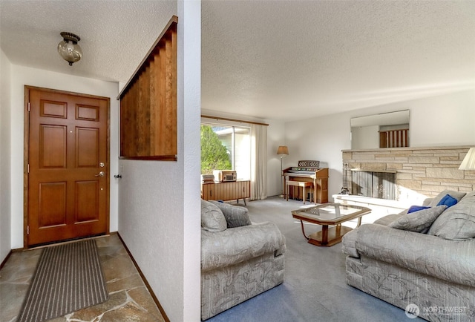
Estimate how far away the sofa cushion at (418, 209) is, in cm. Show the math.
Endpoints: (407, 212), (430, 206)
Physical size ~ 25.3 cm
Size in pixels = sqrt((430 - 407)**2 + (212 - 206)**2) = 24 px
Focal length ~ 220 px
Depth = focal length * physical size / size in pixels = 220 * 25.3 / 24 = 231.9 cm
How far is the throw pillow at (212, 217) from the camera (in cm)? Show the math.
Endpoints: (211, 202), (211, 231)
Physical size ~ 23.1 cm
Size in pixels = 231 - 202 = 29 px
Depth = focal length * physical size / size in pixels = 220 * 23.1 / 29 = 175.2 cm
